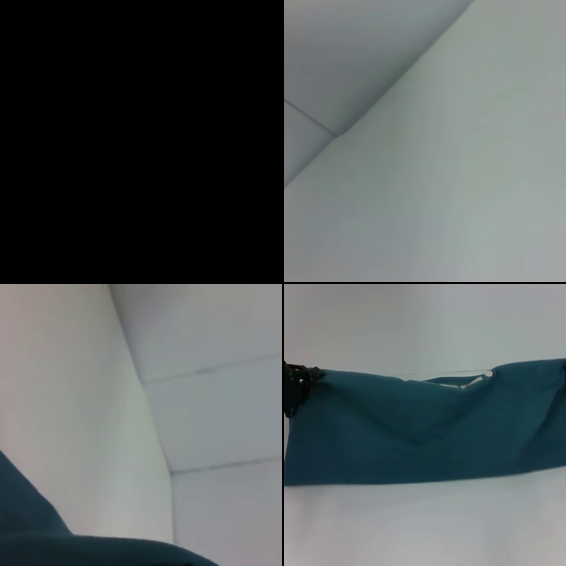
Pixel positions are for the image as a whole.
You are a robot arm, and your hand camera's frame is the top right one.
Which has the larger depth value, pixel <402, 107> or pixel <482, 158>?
Pixel <402, 107>
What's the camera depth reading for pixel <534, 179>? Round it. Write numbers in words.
Forty-six centimetres
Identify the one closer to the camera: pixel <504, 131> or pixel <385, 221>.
Pixel <504, 131>
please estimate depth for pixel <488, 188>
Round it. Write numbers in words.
Fifty-one centimetres
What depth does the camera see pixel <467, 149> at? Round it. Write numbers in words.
Fifty-nine centimetres
